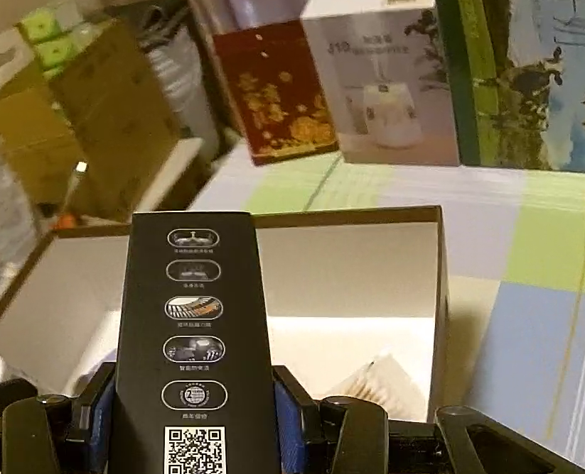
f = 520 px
Q1. How far away does the point at (462, 182) sit from the point where this was shot?
A. 73.3 cm B. 37.4 cm C. 52.4 cm D. 102.7 cm
A1. C

Q2. What is the depth value of the point at (550, 240)?
A. 71.0 cm B. 26.7 cm C. 43.6 cm
A2. C

Q3. Camera-wise, the point at (554, 57) or the point at (228, 133), which is closer?
A. the point at (228, 133) B. the point at (554, 57)
A3. B

Q4. camera to the point at (97, 240) distance pls
A. 43.6 cm B. 75.4 cm
A4. A

Q5. Determine whether the point at (457, 101) is positioned at a distance of less than 85 cm from the camera.
A. Yes B. No
A5. A

Q6. From this vantage point, how far off is the point at (285, 309)?
A. 25.8 cm B. 44.3 cm C. 15.0 cm
A6. B

